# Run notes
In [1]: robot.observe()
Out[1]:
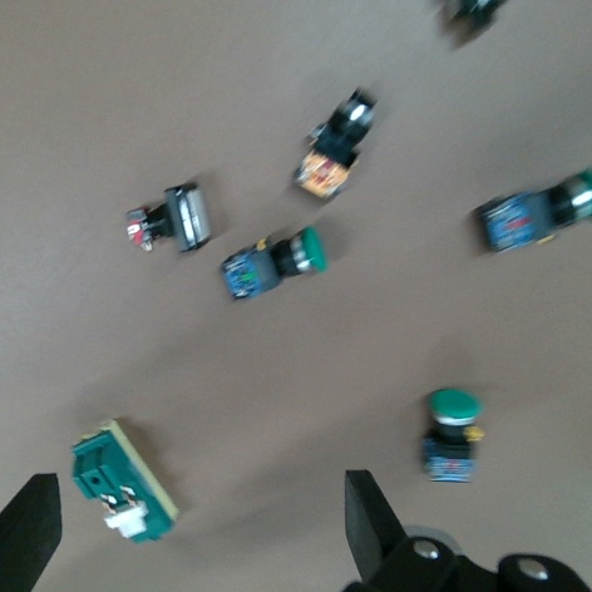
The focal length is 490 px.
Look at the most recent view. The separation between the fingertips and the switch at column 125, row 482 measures 12 inches.
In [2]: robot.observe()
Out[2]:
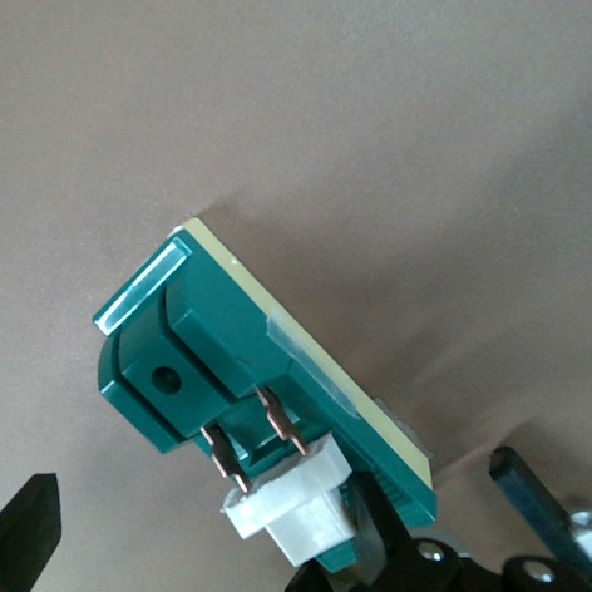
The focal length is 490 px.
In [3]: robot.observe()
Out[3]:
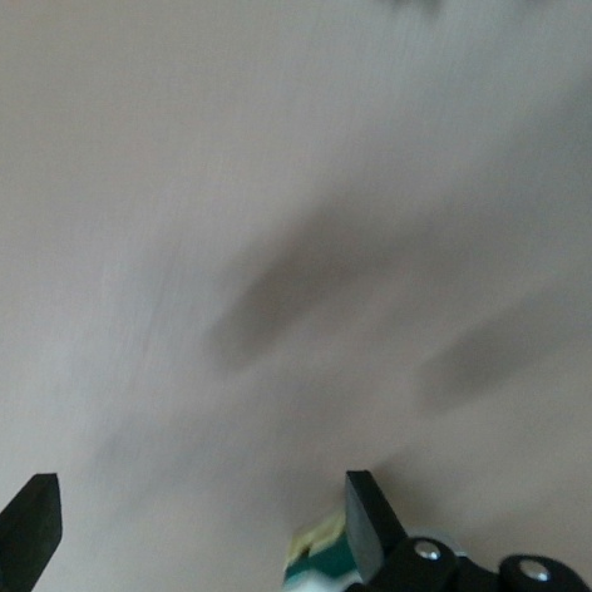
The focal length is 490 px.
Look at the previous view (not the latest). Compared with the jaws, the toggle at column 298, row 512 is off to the right.
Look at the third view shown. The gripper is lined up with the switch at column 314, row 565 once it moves 2 inches right and 2 inches down.
